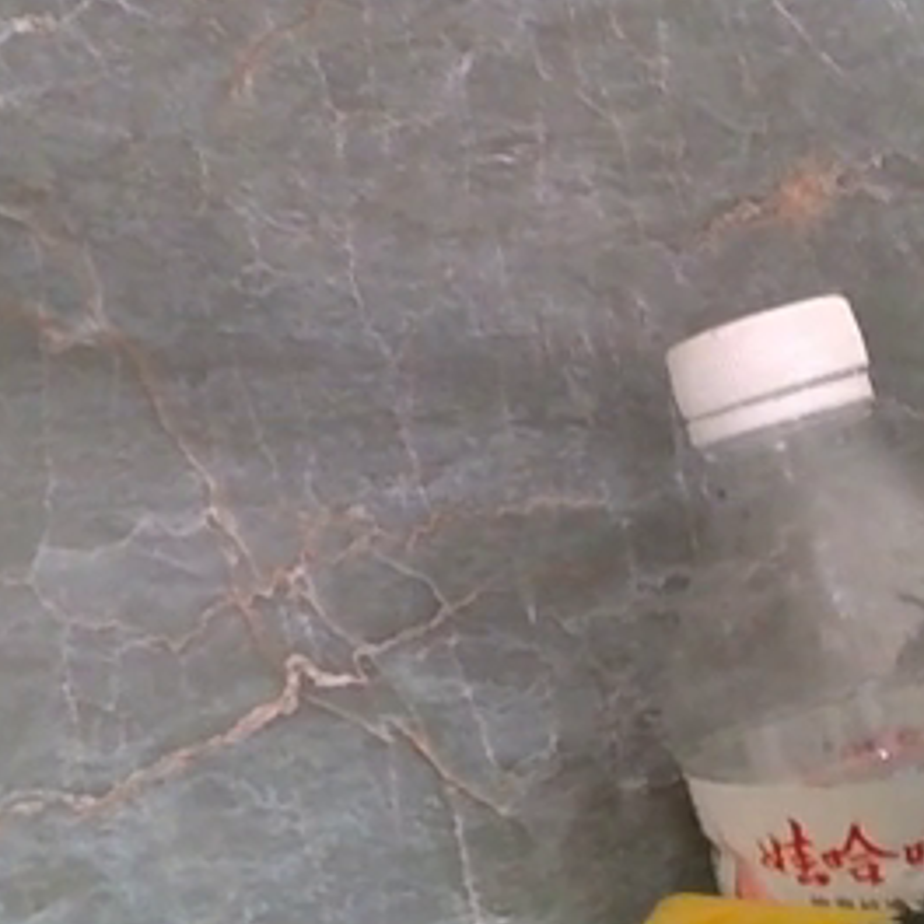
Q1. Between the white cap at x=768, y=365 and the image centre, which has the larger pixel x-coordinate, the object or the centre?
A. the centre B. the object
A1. B. the object

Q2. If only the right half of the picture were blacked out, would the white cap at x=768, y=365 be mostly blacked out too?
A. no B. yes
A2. B. yes

